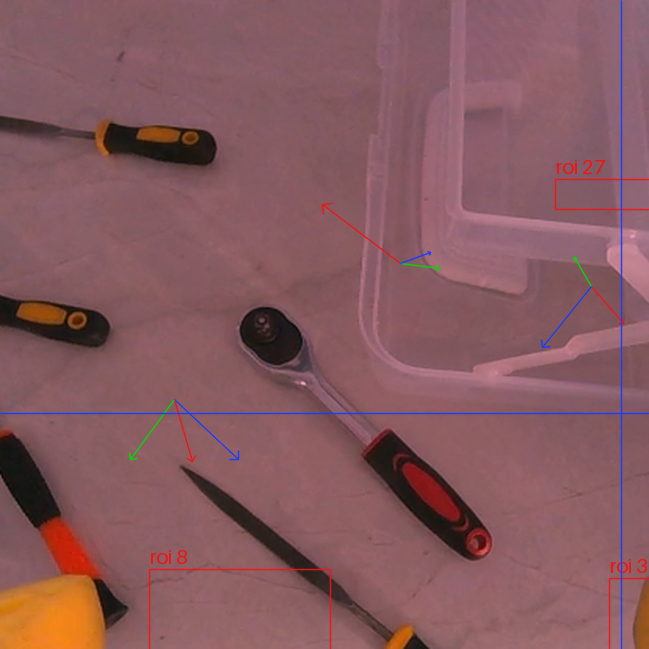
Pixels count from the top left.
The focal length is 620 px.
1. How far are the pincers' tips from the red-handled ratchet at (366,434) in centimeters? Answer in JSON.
{"estimate_cm": 18.4}
